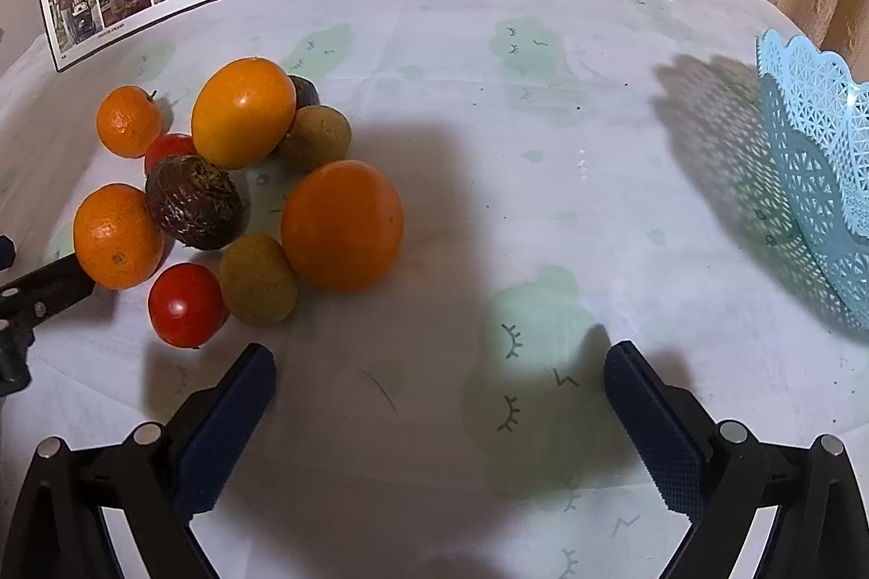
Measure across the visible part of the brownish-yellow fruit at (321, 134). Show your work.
Actual size ≈ 2.8 cm
Edges: (301, 171), (335, 109)
Size in pixels = √((335 − 301)² + (171 − 109)²) = 71 px
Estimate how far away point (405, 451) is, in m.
0.099
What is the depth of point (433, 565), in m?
0.080
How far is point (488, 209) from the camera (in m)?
0.145
